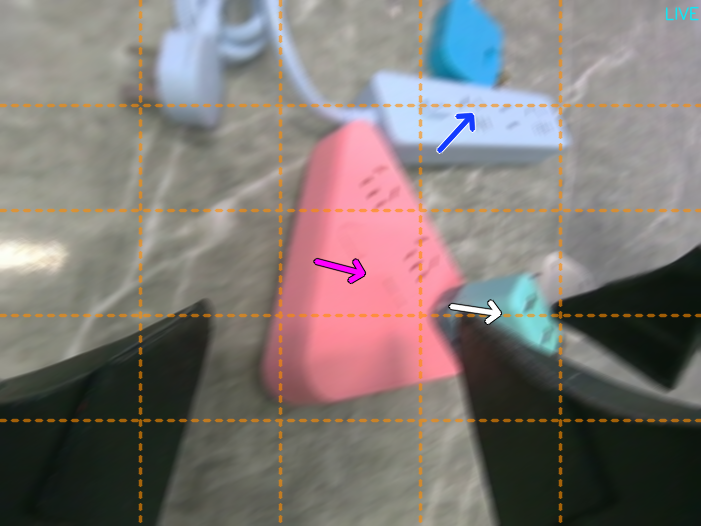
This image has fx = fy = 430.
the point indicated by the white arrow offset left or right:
Right: 7 centimetres.
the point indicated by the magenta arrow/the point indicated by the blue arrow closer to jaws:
The point indicated by the magenta arrow.
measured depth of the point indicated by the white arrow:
19 centimetres.
